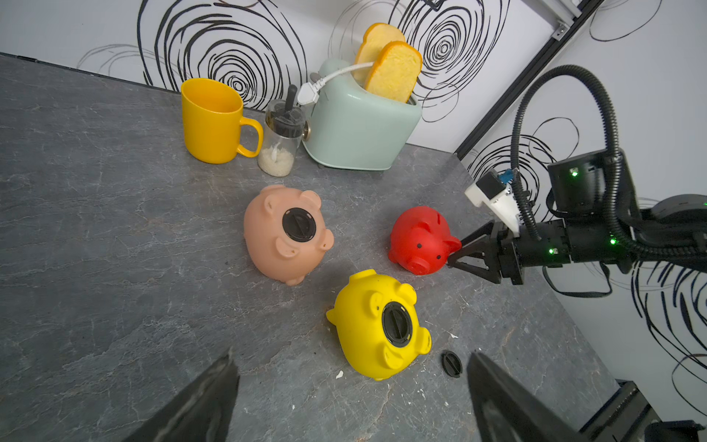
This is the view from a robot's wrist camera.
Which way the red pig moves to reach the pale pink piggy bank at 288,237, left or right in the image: left.
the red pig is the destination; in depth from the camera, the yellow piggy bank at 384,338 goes farther
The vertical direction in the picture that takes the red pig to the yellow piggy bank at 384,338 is down.
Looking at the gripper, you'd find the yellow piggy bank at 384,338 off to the right in this shot.
